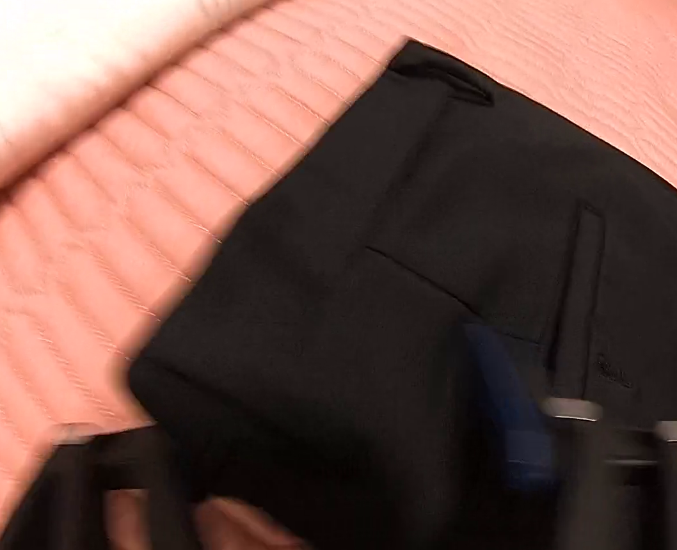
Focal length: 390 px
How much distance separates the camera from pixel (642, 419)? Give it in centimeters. approx. 9.9 cm
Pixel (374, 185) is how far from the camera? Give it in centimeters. approx. 12.2 cm
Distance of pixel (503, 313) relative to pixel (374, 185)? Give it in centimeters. approx. 5.6 cm
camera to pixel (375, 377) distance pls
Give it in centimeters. approx. 9.7 cm
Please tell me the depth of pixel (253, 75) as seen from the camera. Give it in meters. approx. 0.153 m
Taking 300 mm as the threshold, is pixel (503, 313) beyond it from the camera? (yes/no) no
